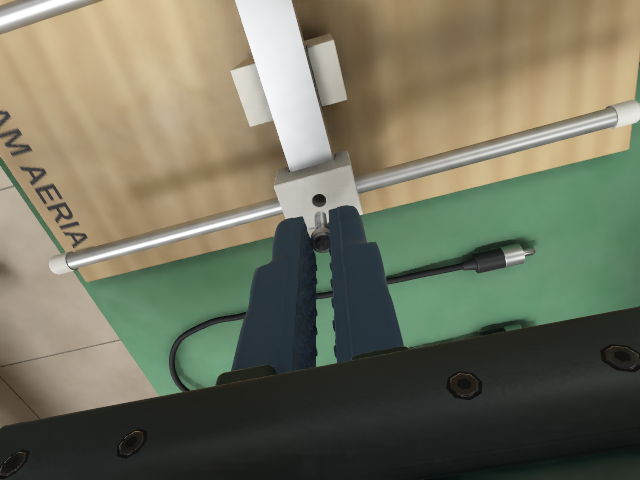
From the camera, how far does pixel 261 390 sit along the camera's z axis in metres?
0.065

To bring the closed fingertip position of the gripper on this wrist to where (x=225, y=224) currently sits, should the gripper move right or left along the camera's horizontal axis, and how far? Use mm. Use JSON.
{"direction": "left", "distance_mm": 44}

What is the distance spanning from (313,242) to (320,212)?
0.022 m

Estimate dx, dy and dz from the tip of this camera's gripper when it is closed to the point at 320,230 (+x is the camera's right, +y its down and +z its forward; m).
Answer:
(-0.001, -0.002, -0.005)

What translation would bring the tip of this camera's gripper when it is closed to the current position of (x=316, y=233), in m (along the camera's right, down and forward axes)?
(-0.002, -0.001, -0.005)

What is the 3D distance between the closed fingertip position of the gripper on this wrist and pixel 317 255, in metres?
0.126

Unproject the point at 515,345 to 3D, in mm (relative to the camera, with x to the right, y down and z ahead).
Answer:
(29, 16, 60)

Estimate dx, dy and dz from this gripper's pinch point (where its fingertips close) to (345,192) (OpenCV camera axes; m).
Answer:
(0.010, -0.019, 0.022)

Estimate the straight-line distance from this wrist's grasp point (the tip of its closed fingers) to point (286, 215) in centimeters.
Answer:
3.3

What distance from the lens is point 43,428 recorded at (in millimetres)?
70

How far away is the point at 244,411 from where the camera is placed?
6.2 cm

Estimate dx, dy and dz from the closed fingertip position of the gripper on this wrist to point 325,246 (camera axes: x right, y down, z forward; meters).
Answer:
(0.001, 0.004, -0.001)

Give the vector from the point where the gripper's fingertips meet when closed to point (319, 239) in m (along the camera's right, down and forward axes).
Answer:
(-0.001, 0.002, -0.004)

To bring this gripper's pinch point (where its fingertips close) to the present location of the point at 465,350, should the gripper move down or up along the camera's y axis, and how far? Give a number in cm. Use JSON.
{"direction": "down", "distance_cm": 1.9}

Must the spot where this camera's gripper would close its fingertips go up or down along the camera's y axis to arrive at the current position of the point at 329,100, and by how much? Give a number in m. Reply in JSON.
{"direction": "up", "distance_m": 0.058}

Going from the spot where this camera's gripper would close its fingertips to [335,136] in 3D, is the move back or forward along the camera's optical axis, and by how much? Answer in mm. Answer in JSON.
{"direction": "forward", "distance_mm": 73}

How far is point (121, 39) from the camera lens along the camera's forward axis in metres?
0.200

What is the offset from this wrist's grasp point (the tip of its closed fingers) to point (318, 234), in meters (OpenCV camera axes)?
(-0.001, 0.000, -0.006)
